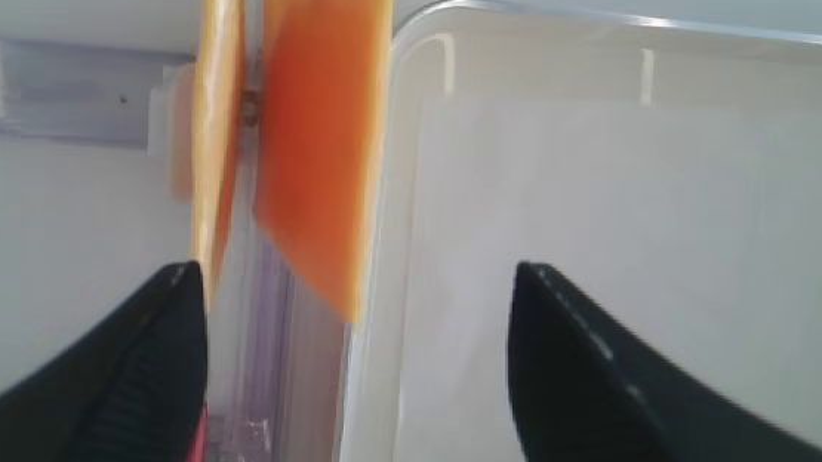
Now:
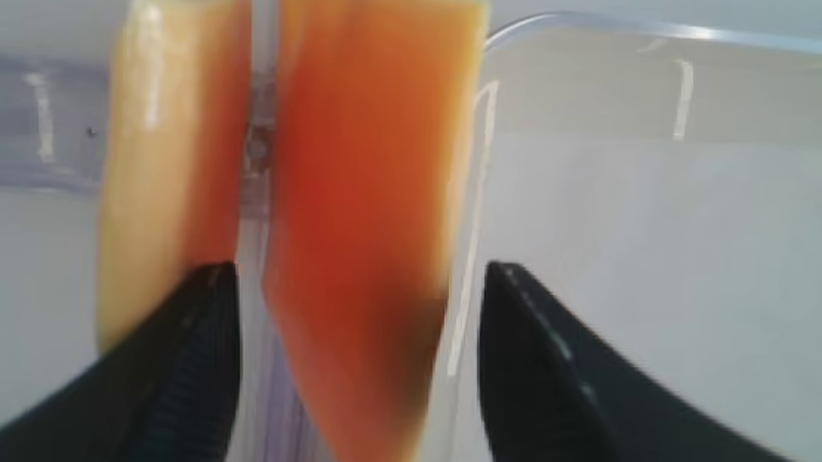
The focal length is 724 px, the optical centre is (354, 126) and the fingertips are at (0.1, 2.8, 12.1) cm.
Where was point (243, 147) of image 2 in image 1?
[240, 106]
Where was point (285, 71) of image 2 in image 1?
[268, 47]
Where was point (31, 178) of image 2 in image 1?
[89, 136]
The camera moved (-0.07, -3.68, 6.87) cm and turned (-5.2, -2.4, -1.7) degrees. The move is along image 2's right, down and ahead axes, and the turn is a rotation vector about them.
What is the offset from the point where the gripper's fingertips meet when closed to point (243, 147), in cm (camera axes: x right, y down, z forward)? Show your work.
In image 1: (240, 106)
Lens distortion: small
Corrected for the turn = (240, 106) rotated by (5.2, 2.4, 1.7) degrees = (272, 37)
Shift in y = 37 − 147 = -110 px
Pixels from centre = 37 − 126 = -89 px
Depth = (focal length × move down − pixels from centre × move ahead) / shift = (724 × (-3.68) − (-89) × 6.87) / (-110) = (-2664.32 − (-611.43)) / (-110) = -2052.89 / (-110) = 18.7 cm
Right of the camera = (x − centre x) × depth / focal length = (243 − 354) × 18.7 / 724 = -2.9 cm
Down from the camera = (y − centre y) × depth / focal length = (147 − 126) × 18.7 / 724 = 0.5 cm
Offset = (right, down, depth) − fingertips = (-2.9, 0.5, 18.7) − (0.1, 2.8, 12.1) = (-3.0, -2.3, 6.6) cm
Would the fingertips close on that exact spot? no
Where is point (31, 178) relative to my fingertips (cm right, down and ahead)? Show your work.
In image 1: (89, 136)
Lens distortion: small
Corrected for the turn = (89, 136) rotated by (5.2, 2.4, 1.7) degrees = (123, 63)
Shift in y = 63 − 178 = -115 px
Pixels from centre = 63 − 126 = -63 px
Depth = (focal length × move down − pixels from centre × move ahead) / shift = (724 × (-3.68) − (-63) × 6.87) / (-115) = (-2664.32 − (-432.81)) / (-115) = -2231.51 / (-115) = 19.4 cm
Right of the camera = (x − centre x) × depth / focal length = (31 − 354) × 19.4 / 724 = -8.7 cm
Down from the camera = (y − centre y) × depth / focal length = (178 − 126) × 19.4 / 724 = 1.4 cm
Offset = (right, down, depth) − fingertips = (-8.7, 1.4, 19.4) − (0.1, 2.8, 12.1) = (-8.8, -1.4, 7.3) cm
Would the fingertips close on that exact spot? no
